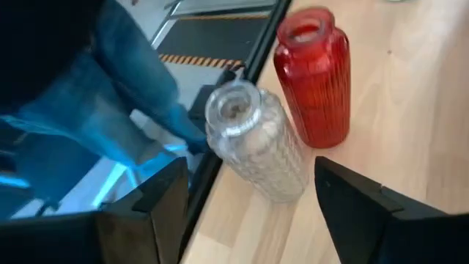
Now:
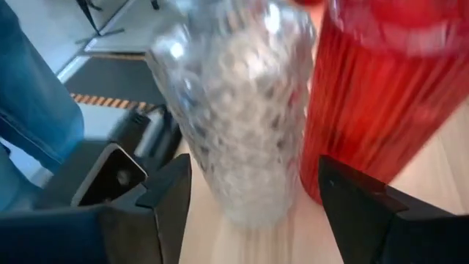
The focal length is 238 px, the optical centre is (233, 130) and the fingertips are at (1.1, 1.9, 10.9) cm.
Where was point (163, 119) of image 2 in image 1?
[243, 73]
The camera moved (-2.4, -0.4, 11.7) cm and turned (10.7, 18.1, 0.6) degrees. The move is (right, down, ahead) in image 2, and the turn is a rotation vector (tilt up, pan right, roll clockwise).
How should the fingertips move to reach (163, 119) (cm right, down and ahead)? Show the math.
Match in image 1: (243, 73)
Lens distortion: small
Without the rotation = (243, 73) rotated by (-10.7, -18.1, -0.6) degrees = (166, 118)
Shift in x = 166 - 163 = 3 px, too small to triangulate
Estimated depth ≈ 20.2 cm
Right of the camera = (x - centre x) · depth / focal length = (163 - 233) · 20.2 / 238 = -5.9 cm
Down from the camera = (y - centre y) · depth / focal length = (119 - 130) · 20.2 / 238 = -0.9 cm
Offset = (right, down, depth) - fingertips = (-5.9, -0.9, 20.2) - (1.1, 1.9, 10.9) = (-7.0, -2.8, 9.3) cm
If I closed now, would that point be between the fingertips? no
